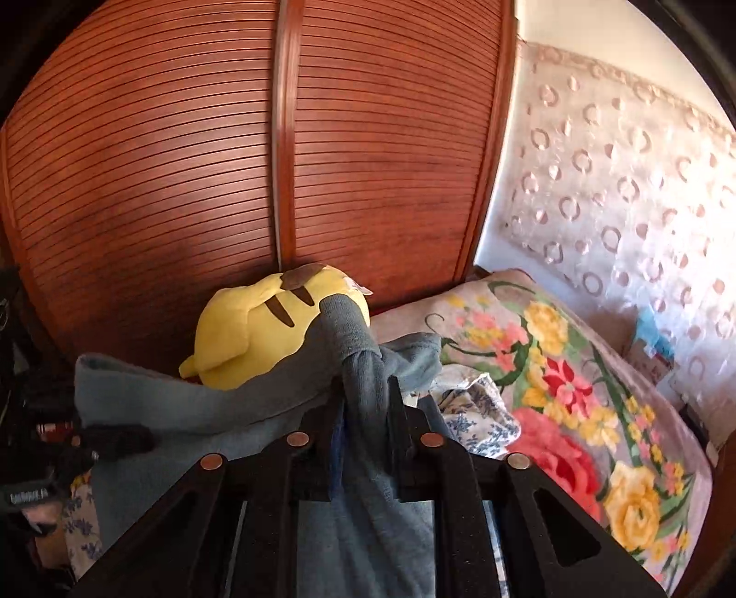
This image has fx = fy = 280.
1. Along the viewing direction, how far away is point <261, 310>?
Around 602 mm.
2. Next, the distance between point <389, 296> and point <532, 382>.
It comes to 680 mm.
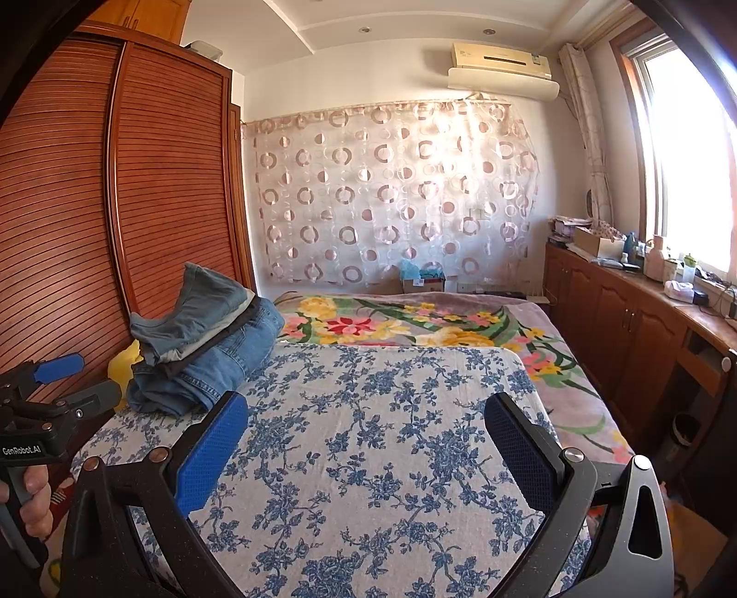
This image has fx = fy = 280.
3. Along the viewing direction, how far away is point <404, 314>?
Around 1329 mm.
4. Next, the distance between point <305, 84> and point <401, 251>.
It comes to 1699 mm.
